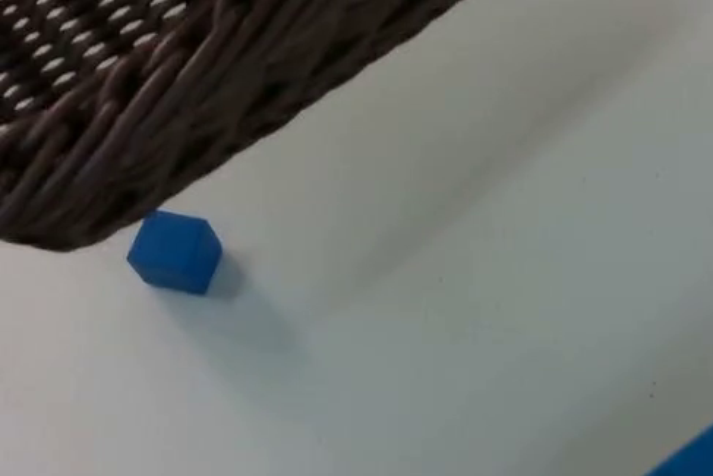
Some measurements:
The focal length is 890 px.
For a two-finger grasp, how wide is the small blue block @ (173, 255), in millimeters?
40
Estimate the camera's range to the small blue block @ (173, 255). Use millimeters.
419
